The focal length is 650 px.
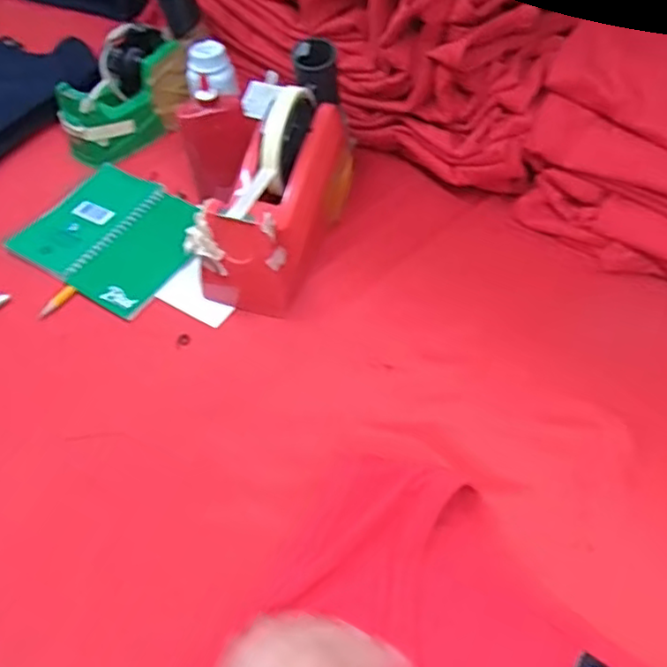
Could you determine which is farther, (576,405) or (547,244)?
(547,244)

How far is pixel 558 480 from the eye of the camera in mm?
427

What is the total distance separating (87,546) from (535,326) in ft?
1.196

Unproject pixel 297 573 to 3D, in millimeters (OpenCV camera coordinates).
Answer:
(-22, 145, 391)

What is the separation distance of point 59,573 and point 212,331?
0.680ft

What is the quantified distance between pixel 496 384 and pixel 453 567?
15.1 centimetres

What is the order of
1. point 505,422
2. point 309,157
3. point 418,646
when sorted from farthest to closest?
point 309,157 > point 505,422 > point 418,646

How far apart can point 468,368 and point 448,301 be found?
0.228 ft

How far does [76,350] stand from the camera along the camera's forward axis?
520mm

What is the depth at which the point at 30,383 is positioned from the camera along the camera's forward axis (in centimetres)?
49.7

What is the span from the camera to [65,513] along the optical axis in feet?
1.416

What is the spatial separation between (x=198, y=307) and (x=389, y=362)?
6.46 inches

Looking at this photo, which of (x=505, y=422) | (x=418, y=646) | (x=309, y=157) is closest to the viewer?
(x=418, y=646)

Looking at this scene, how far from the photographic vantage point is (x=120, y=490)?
441mm

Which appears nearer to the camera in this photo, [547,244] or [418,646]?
[418,646]

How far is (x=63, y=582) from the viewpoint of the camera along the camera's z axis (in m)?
0.402

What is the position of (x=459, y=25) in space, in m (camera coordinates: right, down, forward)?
(0.103, -0.252, 0.532)

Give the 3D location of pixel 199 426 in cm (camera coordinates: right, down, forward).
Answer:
(-9.7, 6.8, 47.4)

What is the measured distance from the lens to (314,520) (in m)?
0.411

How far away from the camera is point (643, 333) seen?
20.23 inches

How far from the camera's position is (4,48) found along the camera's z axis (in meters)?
0.830

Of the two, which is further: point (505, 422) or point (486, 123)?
point (486, 123)

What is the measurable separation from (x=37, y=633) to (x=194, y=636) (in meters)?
0.100
